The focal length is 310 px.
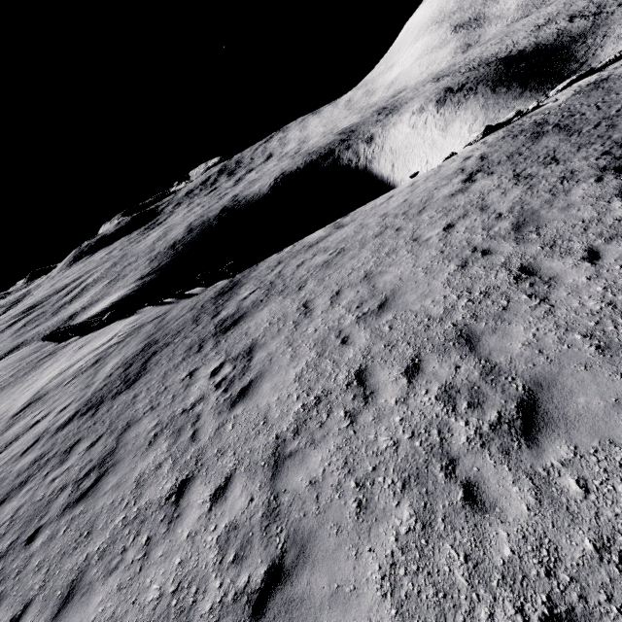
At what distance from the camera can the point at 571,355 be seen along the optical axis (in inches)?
181

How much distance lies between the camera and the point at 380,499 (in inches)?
167

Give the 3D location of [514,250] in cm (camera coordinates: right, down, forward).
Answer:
(472, -141, 721)

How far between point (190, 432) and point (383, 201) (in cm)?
1334

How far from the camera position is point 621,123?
9.84 m

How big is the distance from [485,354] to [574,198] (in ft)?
18.3

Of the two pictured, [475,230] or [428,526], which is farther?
[475,230]

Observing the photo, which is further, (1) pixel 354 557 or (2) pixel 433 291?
(2) pixel 433 291

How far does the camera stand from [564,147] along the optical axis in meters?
10.4

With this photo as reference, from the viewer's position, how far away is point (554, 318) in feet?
17.2

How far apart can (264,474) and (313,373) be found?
2303mm

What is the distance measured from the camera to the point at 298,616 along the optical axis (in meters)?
3.62

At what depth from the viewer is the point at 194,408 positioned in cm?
805

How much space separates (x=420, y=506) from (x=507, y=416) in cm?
174

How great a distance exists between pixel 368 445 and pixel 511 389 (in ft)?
7.56

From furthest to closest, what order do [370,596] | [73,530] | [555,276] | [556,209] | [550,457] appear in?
1. [556,209]
2. [73,530]
3. [555,276]
4. [550,457]
5. [370,596]

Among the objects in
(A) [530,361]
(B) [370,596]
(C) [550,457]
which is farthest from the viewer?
(A) [530,361]

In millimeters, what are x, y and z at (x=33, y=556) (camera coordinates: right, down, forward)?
(-5730, 5067, 6422)

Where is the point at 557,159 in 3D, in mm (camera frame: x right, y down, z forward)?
(7835, -4806, 9891)

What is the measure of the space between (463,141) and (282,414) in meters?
74.9

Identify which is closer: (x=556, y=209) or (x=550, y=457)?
(x=550, y=457)

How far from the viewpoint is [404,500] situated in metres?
4.09

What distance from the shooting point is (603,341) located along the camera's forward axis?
4559 millimetres
